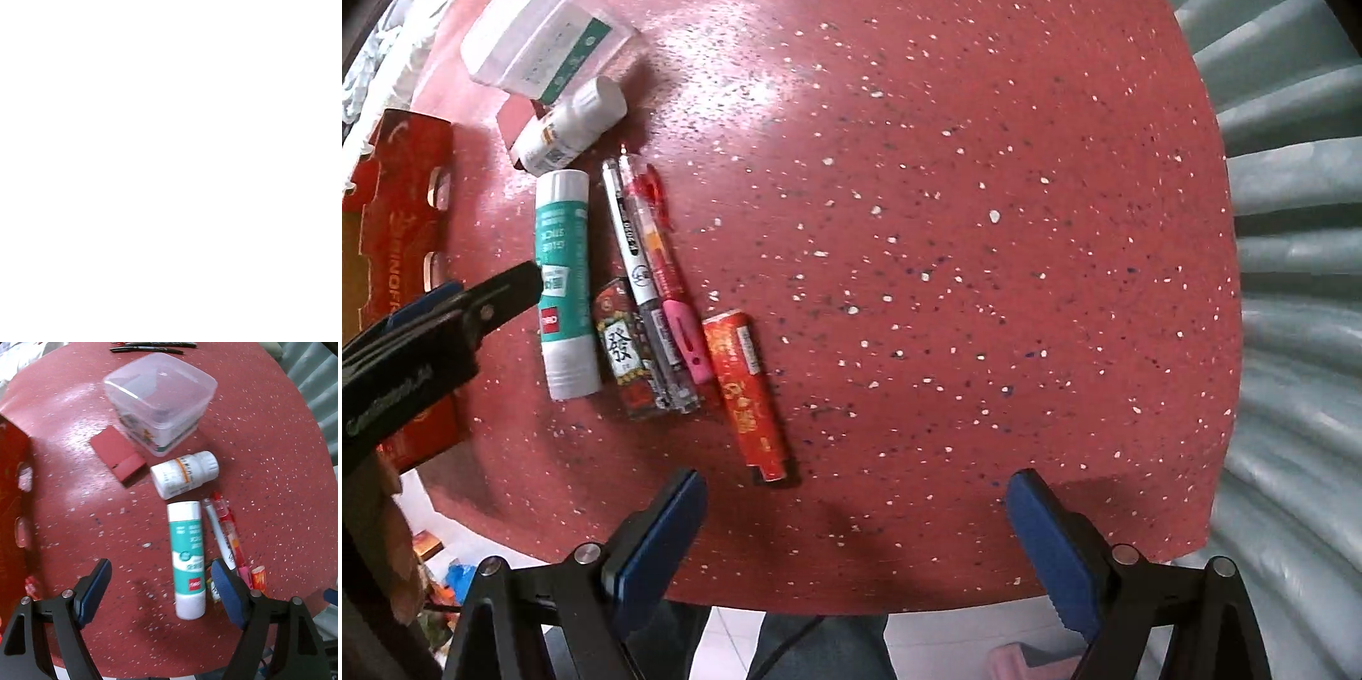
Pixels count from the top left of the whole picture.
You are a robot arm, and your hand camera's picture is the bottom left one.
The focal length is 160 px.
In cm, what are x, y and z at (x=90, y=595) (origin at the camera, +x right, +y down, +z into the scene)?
(-4.2, 4.6, 7.1)

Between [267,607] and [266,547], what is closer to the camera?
[267,607]

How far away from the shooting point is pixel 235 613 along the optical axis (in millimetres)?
66

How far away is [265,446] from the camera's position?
0.608 ft

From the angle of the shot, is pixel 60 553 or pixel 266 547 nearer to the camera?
pixel 60 553

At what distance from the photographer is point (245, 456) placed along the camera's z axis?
0.592 ft

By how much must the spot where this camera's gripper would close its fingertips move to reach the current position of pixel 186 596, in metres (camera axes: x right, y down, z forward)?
(0.024, 0.040, 0.008)

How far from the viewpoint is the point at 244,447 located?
181 mm

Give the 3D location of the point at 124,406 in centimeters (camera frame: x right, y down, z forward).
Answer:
(-3.5, -8.7, 10.7)

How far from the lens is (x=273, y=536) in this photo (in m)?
0.176

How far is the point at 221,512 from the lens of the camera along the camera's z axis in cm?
16.8

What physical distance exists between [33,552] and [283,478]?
0.358 meters

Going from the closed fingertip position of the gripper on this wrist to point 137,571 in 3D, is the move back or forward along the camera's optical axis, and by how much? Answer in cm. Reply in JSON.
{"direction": "forward", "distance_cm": 3.1}

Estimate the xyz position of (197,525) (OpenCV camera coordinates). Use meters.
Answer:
(0.025, 0.012, 0.141)

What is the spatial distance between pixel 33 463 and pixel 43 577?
15.8cm

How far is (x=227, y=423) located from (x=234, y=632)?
0.287 meters

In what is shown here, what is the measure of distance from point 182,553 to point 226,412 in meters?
0.195

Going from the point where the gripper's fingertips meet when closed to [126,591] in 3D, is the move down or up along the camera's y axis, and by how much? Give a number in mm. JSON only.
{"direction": "down", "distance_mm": 47}

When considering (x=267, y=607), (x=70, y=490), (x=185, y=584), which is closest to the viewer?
(x=267, y=607)

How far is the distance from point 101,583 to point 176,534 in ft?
0.252

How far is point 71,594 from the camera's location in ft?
0.211

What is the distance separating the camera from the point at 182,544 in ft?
0.454

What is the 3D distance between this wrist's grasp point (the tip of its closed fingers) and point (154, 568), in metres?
0.039

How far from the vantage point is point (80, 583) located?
0.076 metres

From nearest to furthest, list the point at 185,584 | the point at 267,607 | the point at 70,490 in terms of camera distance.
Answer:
the point at 267,607
the point at 185,584
the point at 70,490

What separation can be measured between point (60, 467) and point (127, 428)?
0.095 m

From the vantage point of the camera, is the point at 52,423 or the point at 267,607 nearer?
the point at 267,607
